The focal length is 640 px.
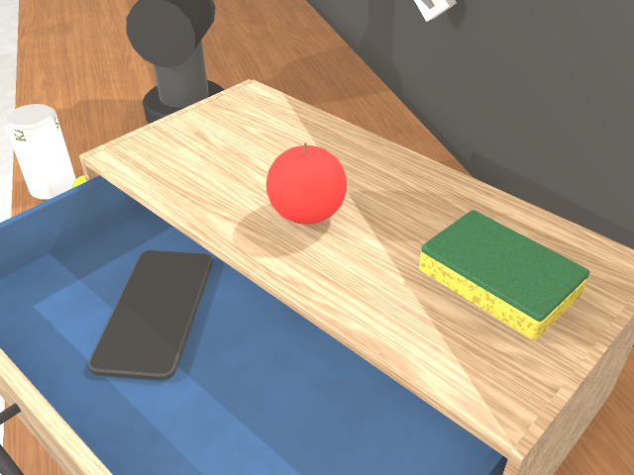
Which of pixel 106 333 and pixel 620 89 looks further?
pixel 620 89

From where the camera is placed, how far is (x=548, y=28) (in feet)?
2.485

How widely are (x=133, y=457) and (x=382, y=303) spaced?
0.751 ft

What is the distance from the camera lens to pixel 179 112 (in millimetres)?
755

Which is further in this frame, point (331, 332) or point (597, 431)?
point (597, 431)

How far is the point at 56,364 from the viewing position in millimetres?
568

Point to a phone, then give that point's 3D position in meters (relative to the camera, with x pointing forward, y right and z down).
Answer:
(153,317), at (0.600, -0.154, 0.075)

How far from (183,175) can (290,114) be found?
164mm

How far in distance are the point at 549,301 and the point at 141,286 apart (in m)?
0.380

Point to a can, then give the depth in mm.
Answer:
(41, 149), 863 mm

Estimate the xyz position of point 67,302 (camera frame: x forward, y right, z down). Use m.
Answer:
(0.628, -0.244, 0.064)

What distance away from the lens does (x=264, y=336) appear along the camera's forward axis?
1.939 feet

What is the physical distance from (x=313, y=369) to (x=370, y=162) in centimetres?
23.0

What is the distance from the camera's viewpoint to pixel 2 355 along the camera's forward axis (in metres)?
0.488

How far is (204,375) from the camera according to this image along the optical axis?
0.558 meters

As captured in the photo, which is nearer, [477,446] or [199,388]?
[477,446]

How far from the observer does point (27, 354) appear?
1.894ft

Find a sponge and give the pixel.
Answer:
(503,272)

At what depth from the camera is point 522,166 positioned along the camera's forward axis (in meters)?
0.869

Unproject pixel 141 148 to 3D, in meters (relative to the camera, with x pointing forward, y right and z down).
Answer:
(0.694, -0.190, -0.096)
